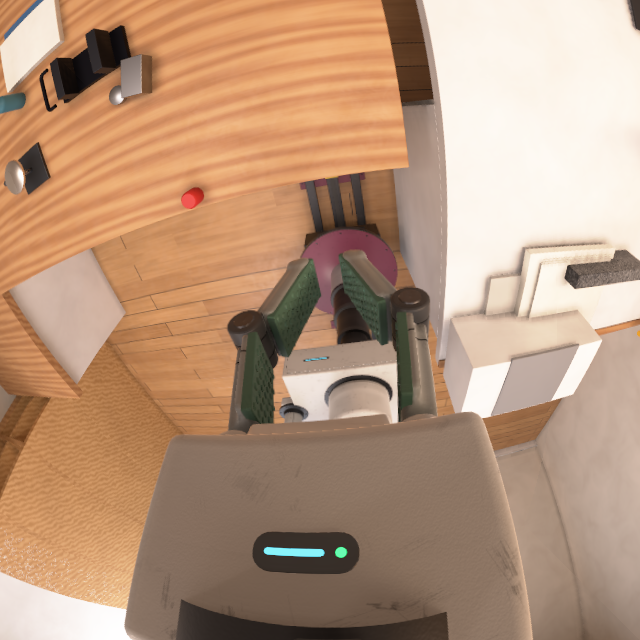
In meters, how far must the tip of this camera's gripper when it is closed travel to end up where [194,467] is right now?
0.117

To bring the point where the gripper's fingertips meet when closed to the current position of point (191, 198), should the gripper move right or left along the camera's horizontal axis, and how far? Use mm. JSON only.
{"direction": "left", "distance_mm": 306}

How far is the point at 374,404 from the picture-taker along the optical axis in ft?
2.325

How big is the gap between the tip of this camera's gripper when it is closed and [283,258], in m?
1.519

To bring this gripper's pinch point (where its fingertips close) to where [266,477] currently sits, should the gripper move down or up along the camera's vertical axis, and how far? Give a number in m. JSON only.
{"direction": "down", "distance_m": 0.051}

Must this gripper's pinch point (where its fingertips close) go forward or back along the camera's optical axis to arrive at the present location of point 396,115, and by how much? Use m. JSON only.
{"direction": "forward", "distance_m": 0.387}

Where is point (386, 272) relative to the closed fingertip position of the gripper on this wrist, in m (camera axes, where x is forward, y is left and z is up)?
(1.217, -0.305, 0.202)

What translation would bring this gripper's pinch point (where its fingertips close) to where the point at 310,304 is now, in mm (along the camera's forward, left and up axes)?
(-2, 10, -12)

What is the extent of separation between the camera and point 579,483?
199.1 centimetres

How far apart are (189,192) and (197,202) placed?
3.2cm

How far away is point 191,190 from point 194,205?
0.128 feet

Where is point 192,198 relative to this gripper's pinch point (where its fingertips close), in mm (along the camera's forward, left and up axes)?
(468, 303, 265)

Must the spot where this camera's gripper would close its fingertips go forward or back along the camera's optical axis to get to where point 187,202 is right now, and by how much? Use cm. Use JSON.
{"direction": "forward", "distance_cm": 47.4}

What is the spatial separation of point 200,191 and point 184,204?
0.052m

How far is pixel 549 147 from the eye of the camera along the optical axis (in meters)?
0.548

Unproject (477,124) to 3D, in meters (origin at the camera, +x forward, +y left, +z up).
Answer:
(0.549, -0.377, 0.468)

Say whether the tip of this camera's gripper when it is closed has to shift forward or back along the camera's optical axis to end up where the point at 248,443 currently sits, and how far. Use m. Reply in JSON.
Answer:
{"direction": "back", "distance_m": 0.095}

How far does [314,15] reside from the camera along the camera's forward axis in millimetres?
401

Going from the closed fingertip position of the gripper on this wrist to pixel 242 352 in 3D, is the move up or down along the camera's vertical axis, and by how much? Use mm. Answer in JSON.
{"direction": "down", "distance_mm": 31}

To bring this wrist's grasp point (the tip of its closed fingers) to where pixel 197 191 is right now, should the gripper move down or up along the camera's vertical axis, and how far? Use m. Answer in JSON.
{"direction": "up", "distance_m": 0.289}
